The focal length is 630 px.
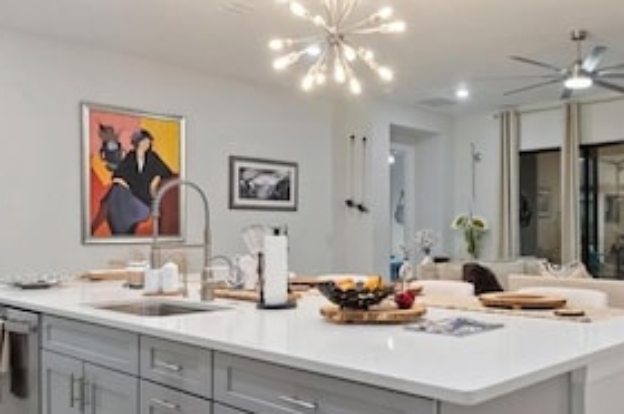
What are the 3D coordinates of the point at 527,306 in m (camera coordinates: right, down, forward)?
(0.88, 0.40, 2.45)

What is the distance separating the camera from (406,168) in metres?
9.57

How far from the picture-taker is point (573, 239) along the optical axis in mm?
7744

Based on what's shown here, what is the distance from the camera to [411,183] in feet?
31.4

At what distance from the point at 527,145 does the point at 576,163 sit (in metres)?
0.88

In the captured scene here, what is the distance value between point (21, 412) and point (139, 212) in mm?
3486

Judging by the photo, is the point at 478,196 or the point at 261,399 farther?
the point at 478,196

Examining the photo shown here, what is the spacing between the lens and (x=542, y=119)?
27.2 feet

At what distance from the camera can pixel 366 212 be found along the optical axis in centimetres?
808

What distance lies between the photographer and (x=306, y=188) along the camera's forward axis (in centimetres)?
797

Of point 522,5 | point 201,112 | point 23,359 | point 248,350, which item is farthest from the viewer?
point 201,112

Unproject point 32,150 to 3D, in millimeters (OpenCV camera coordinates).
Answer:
(-2323, -479, 5934)

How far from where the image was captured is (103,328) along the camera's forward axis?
101 inches

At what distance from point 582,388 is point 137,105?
18.4 ft

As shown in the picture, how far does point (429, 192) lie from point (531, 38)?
4155mm

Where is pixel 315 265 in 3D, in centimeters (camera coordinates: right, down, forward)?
(10, 75, 808)

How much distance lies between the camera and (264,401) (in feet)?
5.80

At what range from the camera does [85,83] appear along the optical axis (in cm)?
622

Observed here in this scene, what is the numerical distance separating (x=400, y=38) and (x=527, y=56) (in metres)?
1.40

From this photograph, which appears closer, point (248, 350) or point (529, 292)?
point (248, 350)

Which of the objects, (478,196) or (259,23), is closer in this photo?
(259,23)

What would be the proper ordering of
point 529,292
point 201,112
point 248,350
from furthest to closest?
point 201,112, point 529,292, point 248,350

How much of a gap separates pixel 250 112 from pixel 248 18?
7.45 feet
